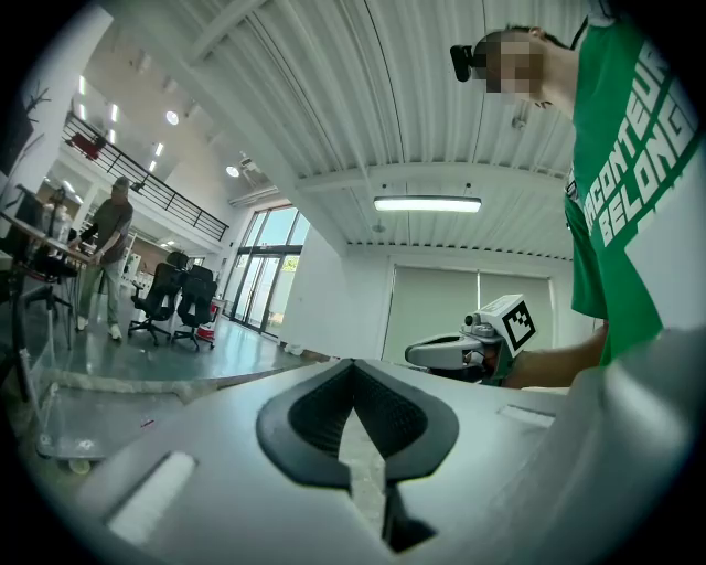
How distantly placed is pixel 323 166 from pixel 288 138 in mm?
521

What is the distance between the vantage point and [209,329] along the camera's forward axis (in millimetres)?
2421

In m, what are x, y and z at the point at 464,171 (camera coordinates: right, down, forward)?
(1.143, -1.113, 1.338)

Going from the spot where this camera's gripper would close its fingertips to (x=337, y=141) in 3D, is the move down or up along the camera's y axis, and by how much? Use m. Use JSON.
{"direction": "up", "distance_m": 1.505}

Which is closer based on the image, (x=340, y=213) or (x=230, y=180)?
(x=340, y=213)

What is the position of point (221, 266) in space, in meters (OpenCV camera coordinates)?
(-5.145, -0.543, 5.534)

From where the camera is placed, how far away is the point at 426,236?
286.4 centimetres

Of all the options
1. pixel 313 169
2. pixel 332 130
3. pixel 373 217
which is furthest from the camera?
pixel 373 217

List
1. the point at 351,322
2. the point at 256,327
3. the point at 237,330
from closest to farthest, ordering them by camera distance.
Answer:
the point at 351,322
the point at 237,330
the point at 256,327

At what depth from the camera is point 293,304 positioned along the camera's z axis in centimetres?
388.6

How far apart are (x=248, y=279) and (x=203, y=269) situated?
373.1 cm

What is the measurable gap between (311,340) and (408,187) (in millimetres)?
3347

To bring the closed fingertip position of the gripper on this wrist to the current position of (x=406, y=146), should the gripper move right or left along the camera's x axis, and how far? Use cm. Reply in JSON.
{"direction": "right", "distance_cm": 52.1}

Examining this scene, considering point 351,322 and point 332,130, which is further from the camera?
point 351,322

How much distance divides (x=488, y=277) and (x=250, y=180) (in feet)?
26.00

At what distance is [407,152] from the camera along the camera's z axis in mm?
1417

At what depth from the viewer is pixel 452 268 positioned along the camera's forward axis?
3.06 meters

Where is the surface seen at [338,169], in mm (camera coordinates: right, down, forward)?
(-180, -1355, 1813)

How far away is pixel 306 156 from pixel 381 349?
3291 mm

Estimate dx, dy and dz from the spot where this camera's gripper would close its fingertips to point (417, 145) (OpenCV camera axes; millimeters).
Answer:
(628, -1389, 1210)

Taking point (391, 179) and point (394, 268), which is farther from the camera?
point (394, 268)

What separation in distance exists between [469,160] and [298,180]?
206.8cm

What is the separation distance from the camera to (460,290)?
2.99 meters

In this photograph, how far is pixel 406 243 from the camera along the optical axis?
3.24 metres

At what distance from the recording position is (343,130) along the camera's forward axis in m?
1.32

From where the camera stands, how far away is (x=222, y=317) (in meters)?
4.84

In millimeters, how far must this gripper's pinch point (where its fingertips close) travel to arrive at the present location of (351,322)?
3318
